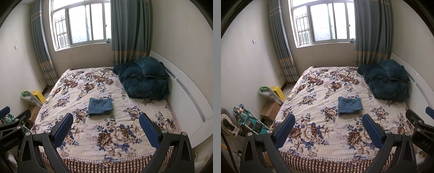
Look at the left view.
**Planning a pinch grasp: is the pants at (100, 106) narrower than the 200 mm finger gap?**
Nope

